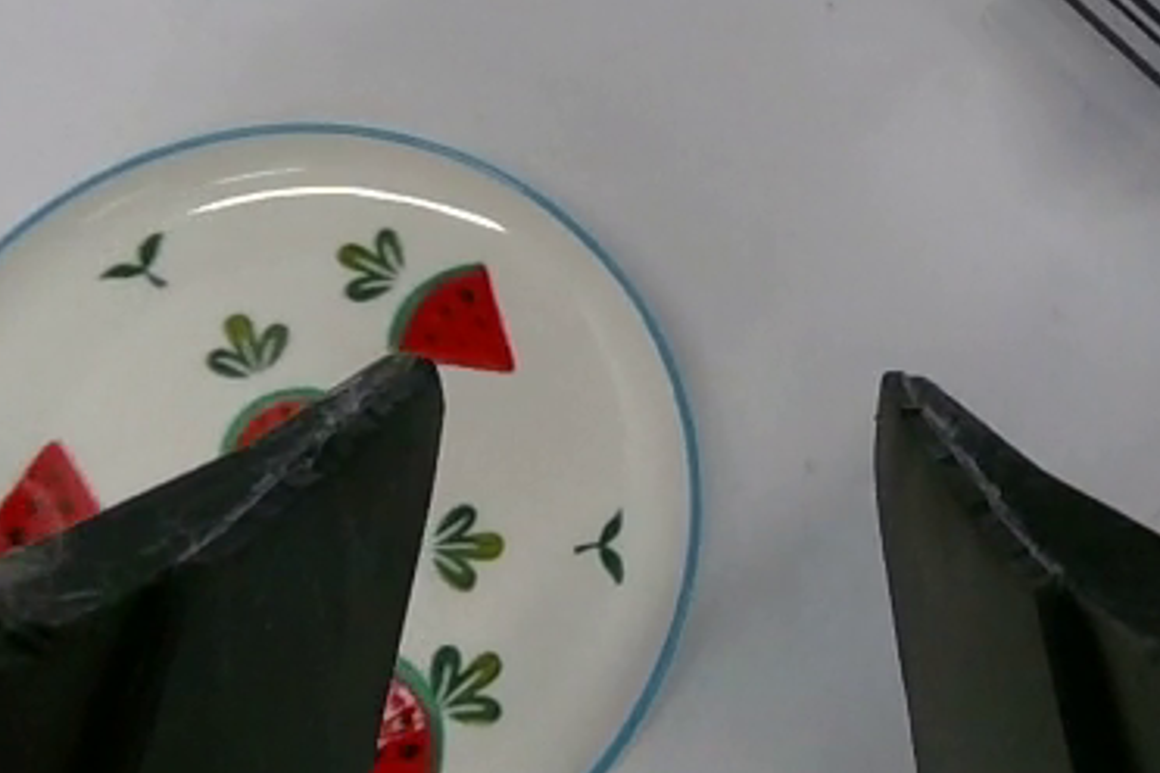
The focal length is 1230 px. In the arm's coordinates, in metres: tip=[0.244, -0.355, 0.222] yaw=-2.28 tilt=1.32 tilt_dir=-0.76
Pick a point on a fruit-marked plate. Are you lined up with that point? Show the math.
Fruit-marked plate: pixel (222, 275)
Spot straight below the gripper: (530, 618)
Error right in the picture ≈ -0.088 m
Error up in the picture ≈ 0.085 m
Picture right, in the arm's axes = (cos(yaw), sin(yaw)) = (cos(-2.28), sin(-2.28)) = (-0.651, -0.759)
Picture up, in the arm's axes = (-sin(yaw), cos(yaw)) = (0.759, -0.651)
Move = error right * picture right + error up * picture up = -0.088 * (-0.651, -0.759) + 0.085 * (0.759, -0.651) = (0.122, 0.011) m
New position = tip + move = (0.244, -0.355) + (0.122, 0.011) = (0.366, -0.344) m
Distance to move = sqrt(0.122^2 + 0.011^2) = 0.122 m
Lined up (within 0.02 m)? 0.122 >= 0.02, so no
